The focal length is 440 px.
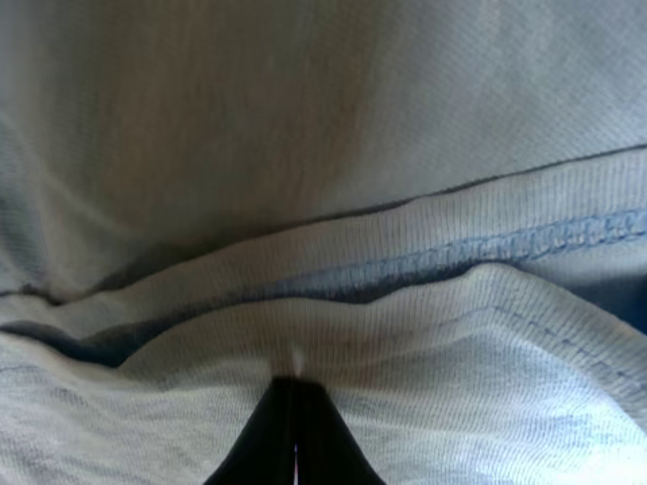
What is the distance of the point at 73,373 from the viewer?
0.089 metres

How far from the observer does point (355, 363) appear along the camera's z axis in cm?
8.7

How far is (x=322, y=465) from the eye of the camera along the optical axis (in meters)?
0.060

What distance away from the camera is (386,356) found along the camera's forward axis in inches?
3.39

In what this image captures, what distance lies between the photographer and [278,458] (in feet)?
0.205

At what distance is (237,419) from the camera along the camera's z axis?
0.311 feet

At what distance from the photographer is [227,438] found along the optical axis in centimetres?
9.8

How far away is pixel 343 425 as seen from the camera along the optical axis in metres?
0.071
